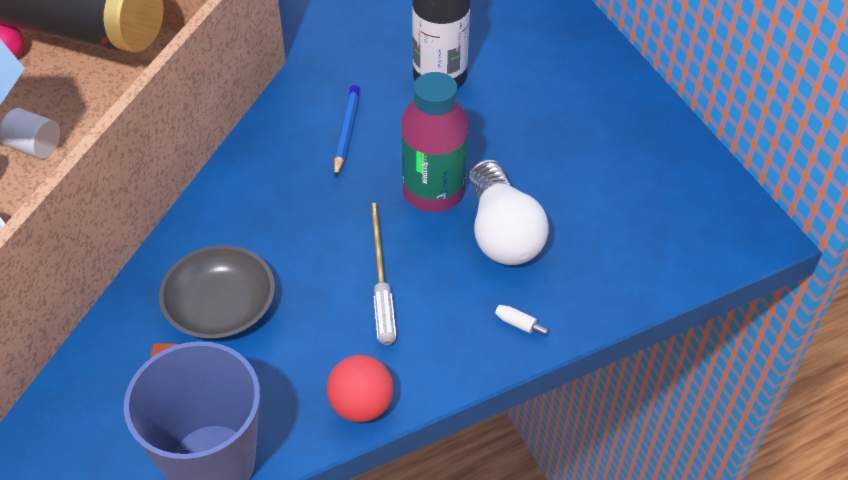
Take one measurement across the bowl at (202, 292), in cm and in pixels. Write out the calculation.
Real span ~ 7.9 cm
Edges: (159, 292), (273, 292)
Span in the image = 273 - 159 = 114 px
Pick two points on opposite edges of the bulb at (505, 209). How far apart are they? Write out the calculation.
Real span ~ 4.6 cm
Edges: (476, 239), (523, 193)
Span in the image = sqrt((523 - 476)**2 + (239 - 193)**2) = 66 px
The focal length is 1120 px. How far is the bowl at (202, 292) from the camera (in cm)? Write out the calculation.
Distance from the camera = focal length * real span / span in the image = 1120 * 7.9 / 114 = 77.6 cm
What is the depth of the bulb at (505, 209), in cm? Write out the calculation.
Distance from the camera = focal length * real span / span in the image = 1120 * 4.6 / 66 = 78.1 cm
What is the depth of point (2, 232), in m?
0.676
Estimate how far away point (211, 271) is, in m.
0.801
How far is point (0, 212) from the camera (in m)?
0.839
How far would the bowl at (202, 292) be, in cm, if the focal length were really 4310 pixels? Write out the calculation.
Distance from the camera = focal length * real span / span in the image = 4310 * 7.9 / 114 = 298.7 cm
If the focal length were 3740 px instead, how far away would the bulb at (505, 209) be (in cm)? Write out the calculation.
Distance from the camera = focal length * real span / span in the image = 3740 * 4.6 / 66 = 260.7 cm
